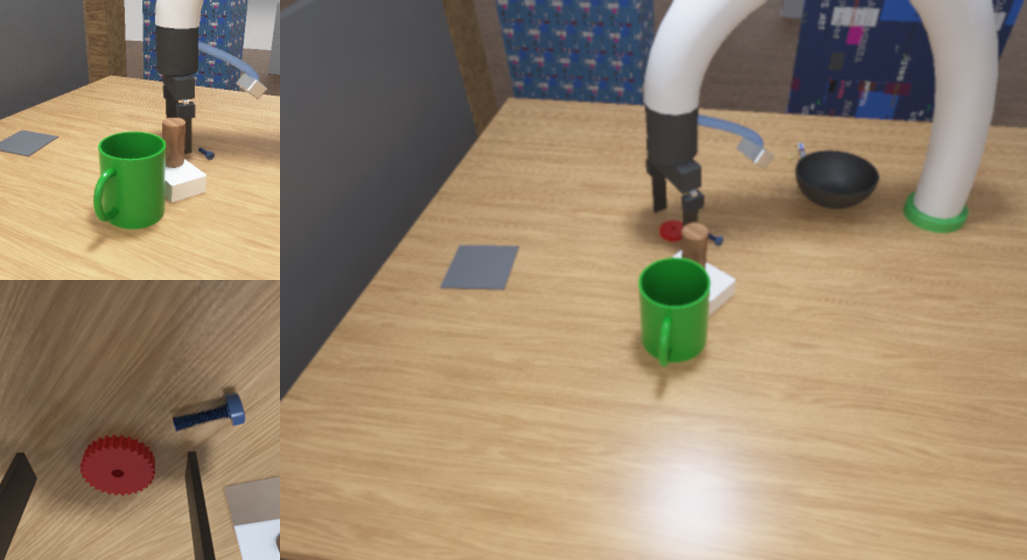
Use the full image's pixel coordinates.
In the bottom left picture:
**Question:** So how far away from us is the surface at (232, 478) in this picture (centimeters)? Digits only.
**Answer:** 15.7

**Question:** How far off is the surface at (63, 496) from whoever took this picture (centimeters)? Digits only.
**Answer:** 17.7

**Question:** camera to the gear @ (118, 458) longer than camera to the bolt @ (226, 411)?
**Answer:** yes

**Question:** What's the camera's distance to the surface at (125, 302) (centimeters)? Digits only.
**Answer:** 9.6

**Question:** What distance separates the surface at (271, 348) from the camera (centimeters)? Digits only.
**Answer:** 10.3

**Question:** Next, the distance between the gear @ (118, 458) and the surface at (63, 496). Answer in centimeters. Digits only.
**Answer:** 6.6

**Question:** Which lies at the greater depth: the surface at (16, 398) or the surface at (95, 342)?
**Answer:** surface at (16, 398)

